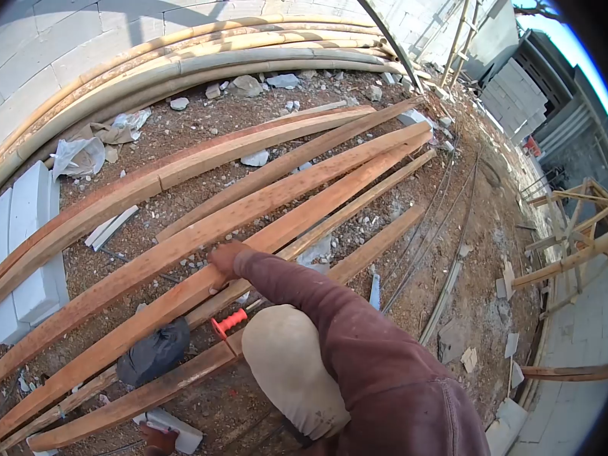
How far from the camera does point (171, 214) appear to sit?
67.5 cm

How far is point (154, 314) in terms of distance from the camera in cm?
45.1

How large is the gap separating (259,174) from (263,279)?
17.02 inches

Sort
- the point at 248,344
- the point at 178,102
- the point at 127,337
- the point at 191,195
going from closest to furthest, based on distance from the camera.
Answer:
the point at 248,344 < the point at 127,337 < the point at 191,195 < the point at 178,102

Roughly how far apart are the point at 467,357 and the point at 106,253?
5.149 feet

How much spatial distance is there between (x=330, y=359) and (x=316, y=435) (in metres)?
0.20

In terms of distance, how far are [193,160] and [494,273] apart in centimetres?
167.7

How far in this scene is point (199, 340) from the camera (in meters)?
0.56

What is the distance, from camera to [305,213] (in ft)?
2.23

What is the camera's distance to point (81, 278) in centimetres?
49.4

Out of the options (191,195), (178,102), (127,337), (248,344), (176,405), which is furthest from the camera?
(178,102)

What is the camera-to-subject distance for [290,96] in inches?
42.03

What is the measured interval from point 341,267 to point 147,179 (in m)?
0.62

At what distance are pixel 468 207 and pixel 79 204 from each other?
185.9 cm

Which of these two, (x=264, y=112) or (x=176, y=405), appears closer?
(x=176, y=405)

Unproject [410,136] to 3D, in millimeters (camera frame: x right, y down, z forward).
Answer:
(511, -438, 977)

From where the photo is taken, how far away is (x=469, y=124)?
6.469 feet

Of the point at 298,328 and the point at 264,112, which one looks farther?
the point at 264,112

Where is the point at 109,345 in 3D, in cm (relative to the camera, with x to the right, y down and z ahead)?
(-48.6, 29.0, 37.8)

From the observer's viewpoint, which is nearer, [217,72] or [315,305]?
[315,305]

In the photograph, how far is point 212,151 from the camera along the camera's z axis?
641mm

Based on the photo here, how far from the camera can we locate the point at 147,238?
619 mm

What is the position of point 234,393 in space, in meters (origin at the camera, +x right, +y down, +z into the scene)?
(-0.190, 0.471, 0.524)
